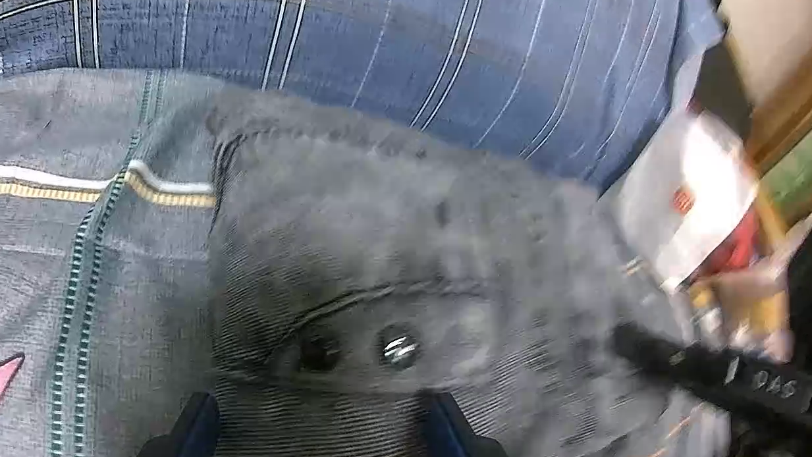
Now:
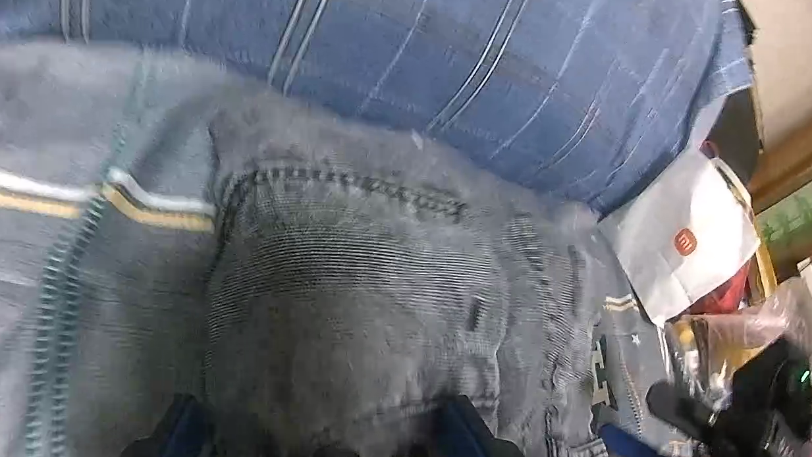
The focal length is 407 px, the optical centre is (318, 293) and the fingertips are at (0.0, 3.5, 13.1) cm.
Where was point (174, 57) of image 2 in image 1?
[176, 75]
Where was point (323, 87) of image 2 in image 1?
[313, 92]
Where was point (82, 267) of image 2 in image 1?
[106, 235]
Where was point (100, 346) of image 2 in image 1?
[122, 298]
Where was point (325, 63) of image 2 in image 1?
[311, 69]
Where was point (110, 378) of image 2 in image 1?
[130, 323]
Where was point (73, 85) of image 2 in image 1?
[89, 102]
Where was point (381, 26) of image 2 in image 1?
[355, 28]
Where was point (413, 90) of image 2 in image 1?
[394, 86]
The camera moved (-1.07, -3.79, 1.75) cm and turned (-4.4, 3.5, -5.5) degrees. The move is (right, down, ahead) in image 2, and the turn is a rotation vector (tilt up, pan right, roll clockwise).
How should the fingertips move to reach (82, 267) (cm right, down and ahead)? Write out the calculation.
Same point in image 1: (106, 235)
Lens distortion: too large to triangulate
Estimated depth: about 14.3 cm
Right of the camera: about -9.5 cm
Down from the camera: about -1.0 cm
Offset = (right, down, depth) - fingertips = (-9.5, -1.0, 14.3) - (0.0, 3.5, 13.1) = (-9.5, -4.5, 1.2) cm
Is that point where the fingertips would close? no
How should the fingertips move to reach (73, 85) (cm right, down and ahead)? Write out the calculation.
Same point in image 1: (89, 102)
Lens distortion: too large to triangulate
Estimated depth: about 17.7 cm
Right of the camera: about -13.9 cm
Down from the camera: about -11.7 cm
Offset = (right, down, depth) - fingertips = (-13.9, -11.7, 17.7) - (0.0, 3.5, 13.1) = (-13.9, -15.2, 4.6) cm
Is that point where the fingertips would close? no
